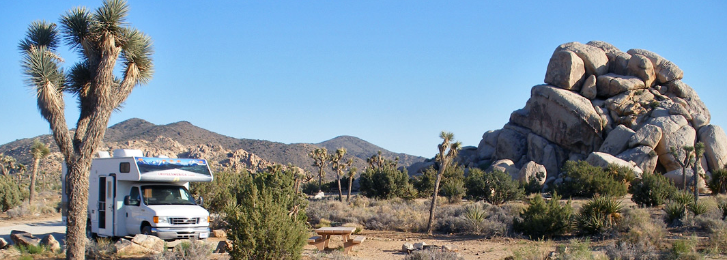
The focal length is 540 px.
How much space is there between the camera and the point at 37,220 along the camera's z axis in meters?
24.8

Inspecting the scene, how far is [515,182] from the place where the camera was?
32637mm

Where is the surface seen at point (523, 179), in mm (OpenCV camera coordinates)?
(13920, 4325, 46640)

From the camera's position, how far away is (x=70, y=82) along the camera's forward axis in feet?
36.0

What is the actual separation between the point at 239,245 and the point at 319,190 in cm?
3798

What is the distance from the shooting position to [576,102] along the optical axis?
174 feet

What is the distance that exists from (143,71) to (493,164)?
47.1m

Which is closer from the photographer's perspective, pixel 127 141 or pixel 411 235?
pixel 411 235

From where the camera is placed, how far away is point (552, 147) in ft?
180

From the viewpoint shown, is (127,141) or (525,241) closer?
(525,241)

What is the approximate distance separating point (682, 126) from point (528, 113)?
15.3m

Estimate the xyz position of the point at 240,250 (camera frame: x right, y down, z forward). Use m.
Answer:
(-2.28, 2.23, 10.03)

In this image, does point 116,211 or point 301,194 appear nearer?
point 116,211

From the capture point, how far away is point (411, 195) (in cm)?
3597

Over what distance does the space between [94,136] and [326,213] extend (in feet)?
49.9

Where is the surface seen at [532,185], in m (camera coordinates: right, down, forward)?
(13.31, 4.35, 42.27)

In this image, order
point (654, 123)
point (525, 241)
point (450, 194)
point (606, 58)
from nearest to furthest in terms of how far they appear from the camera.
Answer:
point (525, 241)
point (450, 194)
point (654, 123)
point (606, 58)

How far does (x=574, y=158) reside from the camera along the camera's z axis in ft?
177

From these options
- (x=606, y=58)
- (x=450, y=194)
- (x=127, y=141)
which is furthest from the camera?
(x=127, y=141)

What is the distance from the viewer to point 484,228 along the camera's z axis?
58.5 feet

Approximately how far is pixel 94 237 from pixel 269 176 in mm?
5693

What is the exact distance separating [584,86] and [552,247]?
4588cm

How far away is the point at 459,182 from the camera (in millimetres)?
34441
